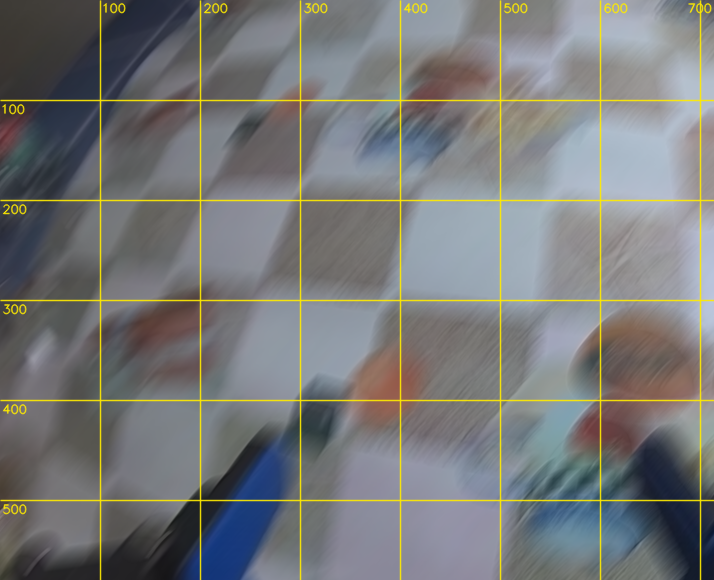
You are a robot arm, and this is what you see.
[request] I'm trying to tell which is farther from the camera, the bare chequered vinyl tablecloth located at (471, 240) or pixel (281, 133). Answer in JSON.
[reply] {"estimate": "pixel (281, 133)"}
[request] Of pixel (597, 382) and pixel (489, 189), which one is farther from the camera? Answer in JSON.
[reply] {"estimate": "pixel (489, 189)"}
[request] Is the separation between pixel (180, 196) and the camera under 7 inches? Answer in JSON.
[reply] {"estimate": false}
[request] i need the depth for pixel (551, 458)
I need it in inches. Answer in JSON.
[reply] {"estimate_in": 6.2}
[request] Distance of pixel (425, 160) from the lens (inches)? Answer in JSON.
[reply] {"estimate_in": 9.5}
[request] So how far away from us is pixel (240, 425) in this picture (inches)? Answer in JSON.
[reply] {"estimate_in": 8.1}
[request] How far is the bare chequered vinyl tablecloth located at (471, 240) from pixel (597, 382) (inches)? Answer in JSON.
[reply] {"estimate_in": 3.4}
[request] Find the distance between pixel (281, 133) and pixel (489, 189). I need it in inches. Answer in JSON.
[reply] {"estimate_in": 5.6}
